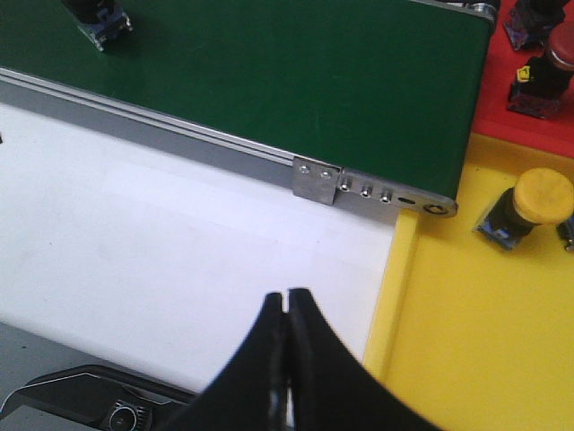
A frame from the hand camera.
Question: If the red button at pixel 560,39 were dragged vertically to the bottom of the photo, would the bottom-left quarter contain it?
Answer: no

Question: With a gradient filter shading the upper part of the frame, which of the yellow button at pixel 543,190 or the red button at pixel 560,39 receives heavier shading?
Answer: the red button

Question: If the yellow tray at pixel 471,343 were pushed sideways toward the image's nearest edge, would it go right or left?
Answer: right

